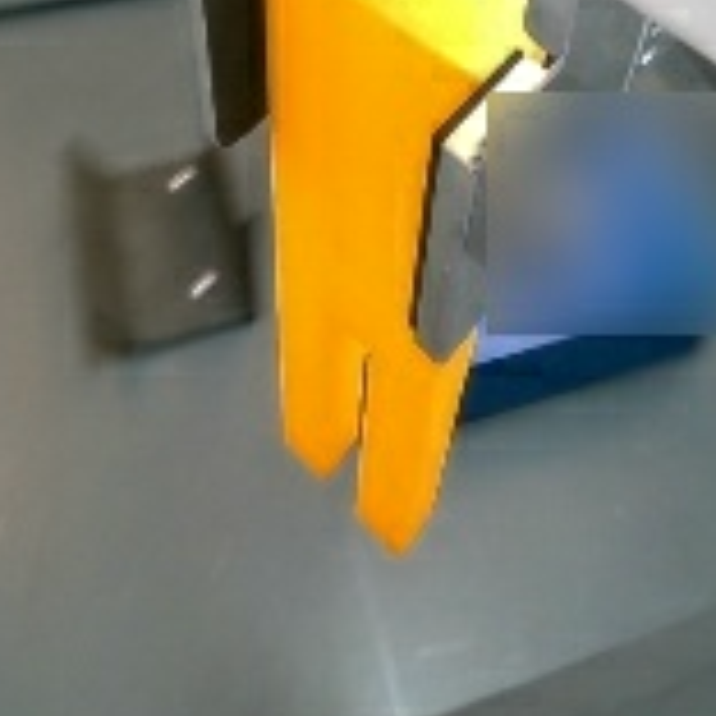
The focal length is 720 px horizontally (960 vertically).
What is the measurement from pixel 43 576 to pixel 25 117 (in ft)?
0.926

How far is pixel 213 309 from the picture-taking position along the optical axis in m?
0.457

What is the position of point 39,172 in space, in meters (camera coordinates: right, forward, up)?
(-0.231, 0.501, 0.101)

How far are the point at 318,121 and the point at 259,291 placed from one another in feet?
1.090

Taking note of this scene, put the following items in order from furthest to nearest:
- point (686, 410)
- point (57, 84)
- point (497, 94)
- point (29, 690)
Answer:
point (57, 84) → point (686, 410) → point (29, 690) → point (497, 94)

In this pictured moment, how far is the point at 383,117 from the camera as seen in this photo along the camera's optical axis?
13.4 cm

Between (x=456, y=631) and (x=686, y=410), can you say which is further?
(x=686, y=410)

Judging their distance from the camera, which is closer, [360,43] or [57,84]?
[360,43]

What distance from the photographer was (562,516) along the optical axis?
1.394 feet

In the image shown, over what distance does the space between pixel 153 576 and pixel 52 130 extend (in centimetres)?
28.2

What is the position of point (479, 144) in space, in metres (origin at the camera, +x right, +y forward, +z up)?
(0.018, 0.107, 0.024)

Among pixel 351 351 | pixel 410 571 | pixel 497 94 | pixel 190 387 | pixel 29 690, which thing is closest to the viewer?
pixel 497 94

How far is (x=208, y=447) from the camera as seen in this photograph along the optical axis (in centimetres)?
42.1

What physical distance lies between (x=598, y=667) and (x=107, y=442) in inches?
11.24

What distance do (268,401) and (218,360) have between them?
0.039 metres

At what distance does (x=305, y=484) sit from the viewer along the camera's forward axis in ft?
1.367

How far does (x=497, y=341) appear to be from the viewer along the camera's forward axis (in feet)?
1.346

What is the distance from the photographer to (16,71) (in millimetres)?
544

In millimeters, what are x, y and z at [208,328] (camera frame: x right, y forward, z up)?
(-96, 452, 14)

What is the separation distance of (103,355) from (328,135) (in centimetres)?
33.3

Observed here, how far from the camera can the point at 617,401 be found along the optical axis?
0.464 m

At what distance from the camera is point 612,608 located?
1.322ft

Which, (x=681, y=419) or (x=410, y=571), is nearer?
(x=410, y=571)
